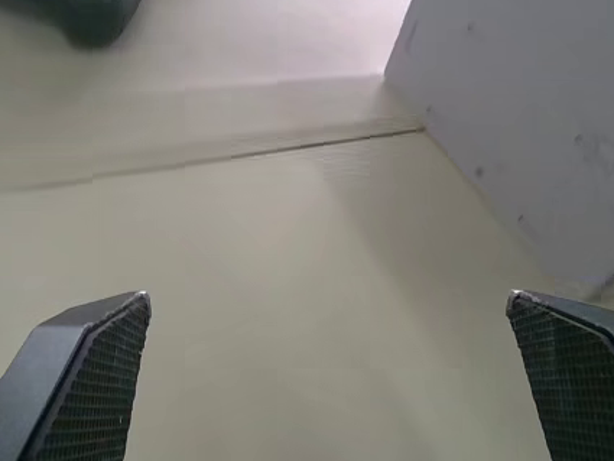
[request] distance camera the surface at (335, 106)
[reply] Around 35.1 centimetres.
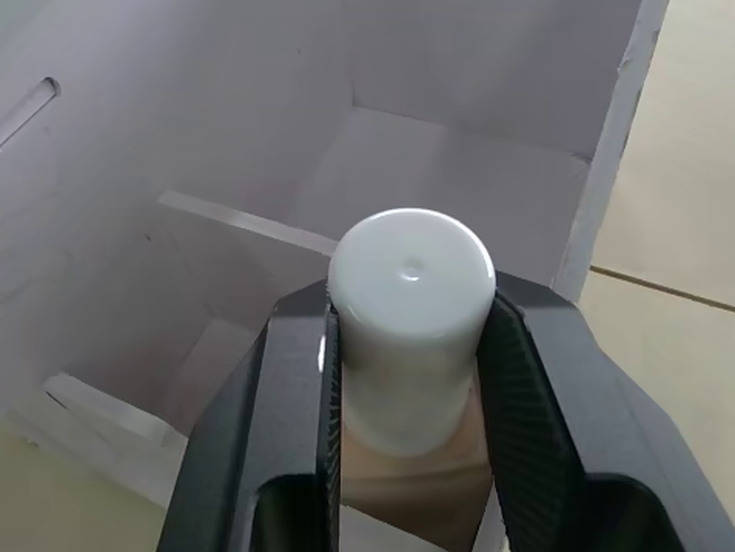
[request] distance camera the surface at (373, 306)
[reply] Around 8.2 centimetres.
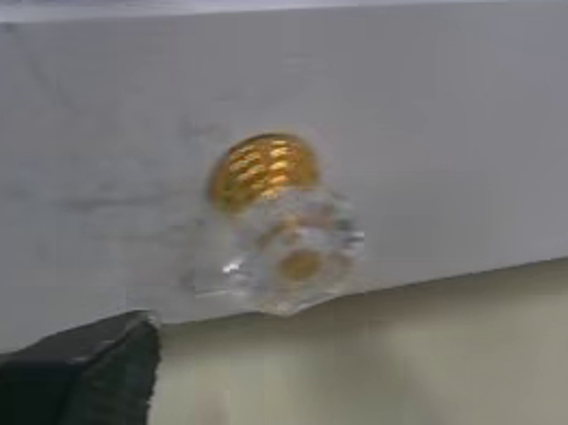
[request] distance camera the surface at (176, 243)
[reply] Around 10.7 centimetres.
